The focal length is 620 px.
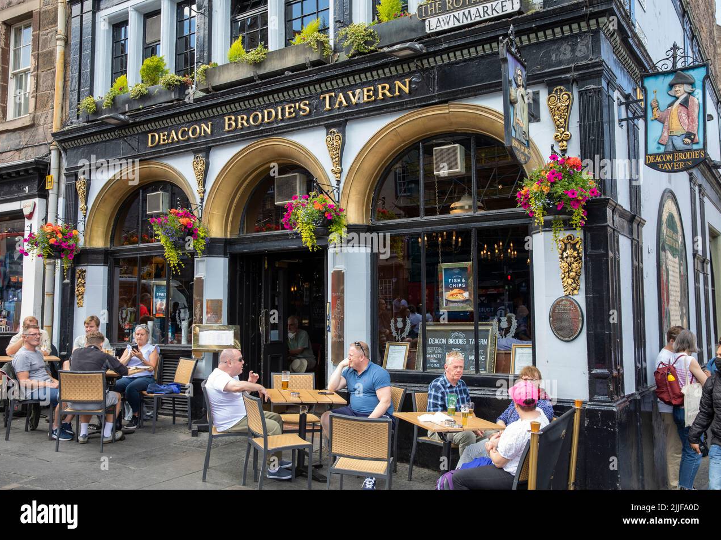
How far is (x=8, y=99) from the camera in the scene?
14247 mm

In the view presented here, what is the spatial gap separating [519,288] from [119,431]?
590cm

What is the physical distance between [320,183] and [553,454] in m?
5.41

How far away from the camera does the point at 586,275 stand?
700 centimetres

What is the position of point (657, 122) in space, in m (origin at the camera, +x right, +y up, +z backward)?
(3.82, 1.90, -7.99)

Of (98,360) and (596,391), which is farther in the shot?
(98,360)

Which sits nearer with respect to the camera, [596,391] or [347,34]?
[596,391]

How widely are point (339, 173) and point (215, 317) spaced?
3282 millimetres

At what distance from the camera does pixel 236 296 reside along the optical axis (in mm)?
10497

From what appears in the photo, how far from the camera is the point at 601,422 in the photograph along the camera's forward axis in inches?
264

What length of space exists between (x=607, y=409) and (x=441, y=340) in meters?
2.30

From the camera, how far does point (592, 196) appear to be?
266 inches

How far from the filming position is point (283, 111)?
376 inches

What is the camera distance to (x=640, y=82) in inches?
341

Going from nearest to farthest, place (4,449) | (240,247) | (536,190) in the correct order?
(536,190) < (4,449) < (240,247)

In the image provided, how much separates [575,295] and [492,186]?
1.80 meters

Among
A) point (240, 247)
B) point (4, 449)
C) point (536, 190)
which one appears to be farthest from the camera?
point (240, 247)

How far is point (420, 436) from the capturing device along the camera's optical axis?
7.87 metres

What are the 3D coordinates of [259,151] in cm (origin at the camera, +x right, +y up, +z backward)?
(-160, 188, -986)

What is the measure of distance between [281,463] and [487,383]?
2658mm

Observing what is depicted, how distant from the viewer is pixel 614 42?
752cm

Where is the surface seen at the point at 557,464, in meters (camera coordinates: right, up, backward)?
(1.66, -1.64, -5.23)

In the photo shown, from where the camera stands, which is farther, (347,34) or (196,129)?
(196,129)
